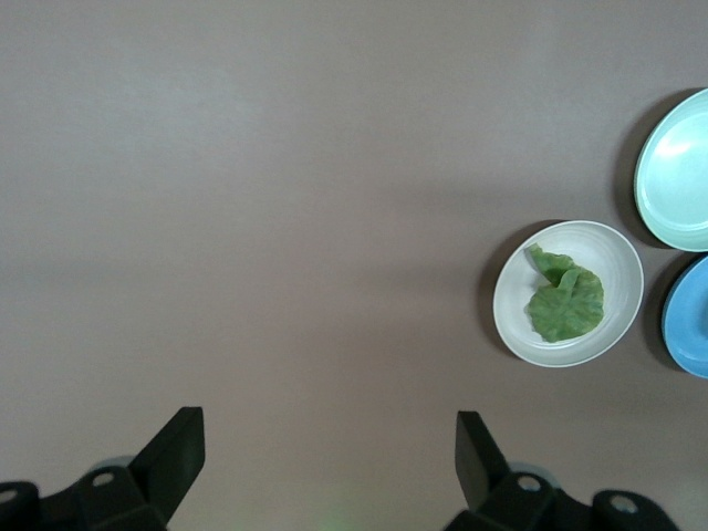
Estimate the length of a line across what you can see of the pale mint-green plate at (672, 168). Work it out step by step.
Actual span ~ 16.5 cm
Opposite edges: (671, 112), (671, 246)
Span in the image = 246 - 112 = 134 px
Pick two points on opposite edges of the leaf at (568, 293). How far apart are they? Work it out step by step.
Actual span ~ 9.4 cm
Opposite edges: (535, 293), (603, 295)
Span in the image = sqrt((603 - 535)**2 + (295 - 293)**2) = 68 px
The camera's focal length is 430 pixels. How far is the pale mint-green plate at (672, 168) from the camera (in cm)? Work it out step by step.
Depth = focal length * actual span / span in the image = 430 * 16.5 / 134 = 52.9 cm
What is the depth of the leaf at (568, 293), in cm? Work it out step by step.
Depth = focal length * actual span / span in the image = 430 * 9.4 / 68 = 59.4 cm
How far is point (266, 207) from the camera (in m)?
0.52
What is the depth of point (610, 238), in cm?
54.0
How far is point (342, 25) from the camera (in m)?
0.47
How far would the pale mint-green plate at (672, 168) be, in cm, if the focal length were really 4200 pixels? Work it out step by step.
Depth = focal length * actual span / span in the image = 4200 * 16.5 / 134 = 517.2 cm
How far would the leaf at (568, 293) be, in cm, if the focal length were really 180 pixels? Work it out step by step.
Depth = focal length * actual span / span in the image = 180 * 9.4 / 68 = 24.9 cm
